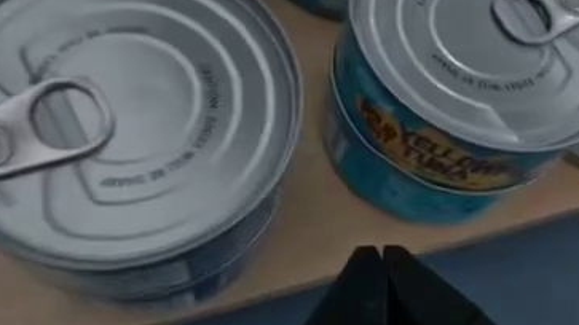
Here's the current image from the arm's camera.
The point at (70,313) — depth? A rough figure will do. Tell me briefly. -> Around 16 cm.
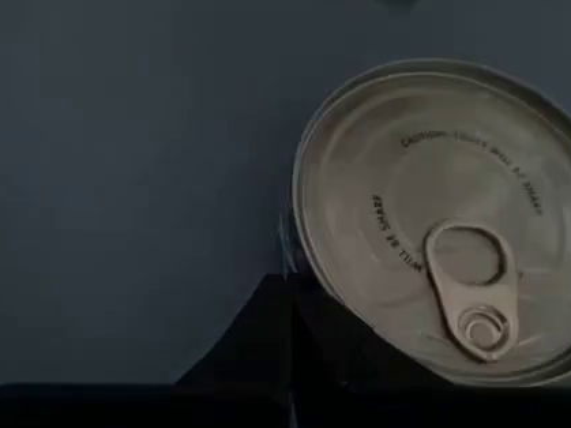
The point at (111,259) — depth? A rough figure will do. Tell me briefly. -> Around 12 cm.
